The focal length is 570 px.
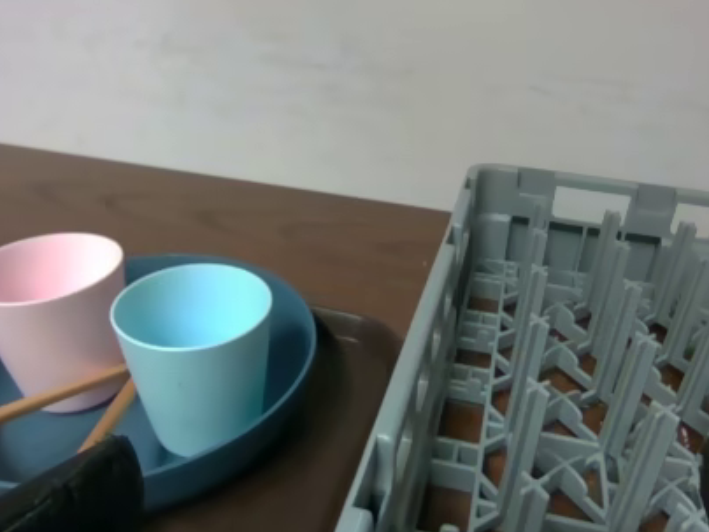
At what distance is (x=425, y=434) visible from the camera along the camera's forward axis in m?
0.270

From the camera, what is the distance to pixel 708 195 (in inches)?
16.20

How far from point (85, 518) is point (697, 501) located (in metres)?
0.287

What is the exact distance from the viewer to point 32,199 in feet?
2.015

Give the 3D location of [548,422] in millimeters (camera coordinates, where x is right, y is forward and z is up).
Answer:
(113, 320, -91)

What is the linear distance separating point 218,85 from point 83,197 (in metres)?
0.184

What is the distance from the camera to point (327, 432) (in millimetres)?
332

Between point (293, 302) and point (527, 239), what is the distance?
203 mm

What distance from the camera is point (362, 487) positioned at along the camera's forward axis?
0.603 feet

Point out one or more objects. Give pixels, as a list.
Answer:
- rack [643,313]

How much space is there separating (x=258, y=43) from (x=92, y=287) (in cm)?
37.7

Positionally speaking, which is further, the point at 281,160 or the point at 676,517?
the point at 281,160

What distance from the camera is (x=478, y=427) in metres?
0.324

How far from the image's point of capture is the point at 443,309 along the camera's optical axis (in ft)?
0.962

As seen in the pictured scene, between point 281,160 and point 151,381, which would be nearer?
point 151,381

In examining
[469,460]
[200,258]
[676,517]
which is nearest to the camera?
[676,517]

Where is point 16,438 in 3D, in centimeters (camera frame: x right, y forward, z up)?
(-18.1, 32.2, -9.3)

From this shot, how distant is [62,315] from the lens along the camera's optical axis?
0.295 meters
